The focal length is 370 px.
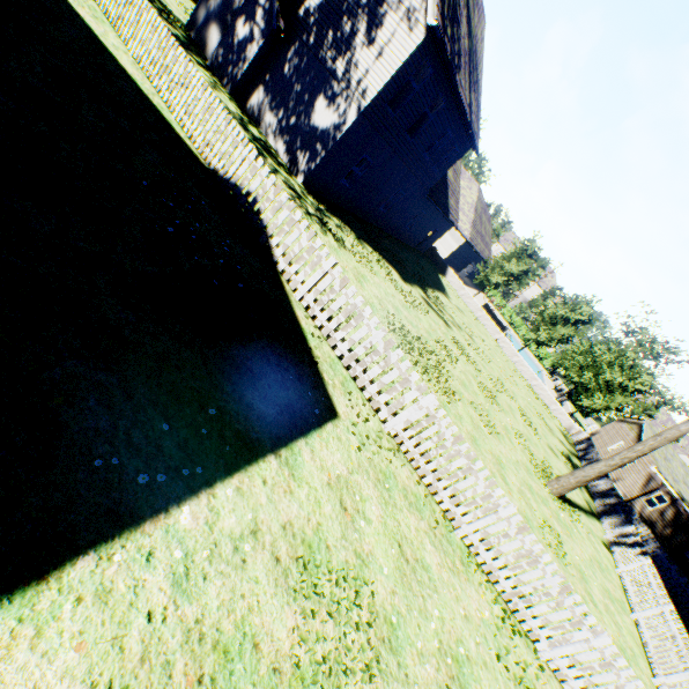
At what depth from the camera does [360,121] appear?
14636 mm

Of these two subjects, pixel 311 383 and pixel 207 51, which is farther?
pixel 207 51

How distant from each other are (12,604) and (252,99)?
1871 cm

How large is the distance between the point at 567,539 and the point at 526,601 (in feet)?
24.1

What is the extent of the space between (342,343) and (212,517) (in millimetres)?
4804

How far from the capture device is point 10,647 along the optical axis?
7.51 feet

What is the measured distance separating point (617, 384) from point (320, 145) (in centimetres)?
2969

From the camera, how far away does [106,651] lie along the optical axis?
260 cm

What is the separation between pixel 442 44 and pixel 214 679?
1722 cm

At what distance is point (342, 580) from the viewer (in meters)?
4.54

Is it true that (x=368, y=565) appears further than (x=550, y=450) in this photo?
No

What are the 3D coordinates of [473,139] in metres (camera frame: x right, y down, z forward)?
(6.90, -10.97, 20.26)

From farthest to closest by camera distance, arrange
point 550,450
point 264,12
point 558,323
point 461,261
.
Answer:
point 461,261
point 558,323
point 550,450
point 264,12

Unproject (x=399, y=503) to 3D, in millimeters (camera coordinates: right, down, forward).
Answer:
(967, 2826, 6491)

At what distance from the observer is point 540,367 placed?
5608 cm

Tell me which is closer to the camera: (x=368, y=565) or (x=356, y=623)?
(x=356, y=623)

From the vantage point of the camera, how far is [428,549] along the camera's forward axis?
6.27 metres

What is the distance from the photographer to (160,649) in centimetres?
283

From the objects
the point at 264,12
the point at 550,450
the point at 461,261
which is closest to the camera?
the point at 264,12

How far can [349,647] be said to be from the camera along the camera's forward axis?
3987 millimetres

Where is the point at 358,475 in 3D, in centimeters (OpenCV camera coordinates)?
(24, 220, 612)

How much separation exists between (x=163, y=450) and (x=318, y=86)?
15852mm

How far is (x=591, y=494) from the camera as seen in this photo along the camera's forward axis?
2133 centimetres
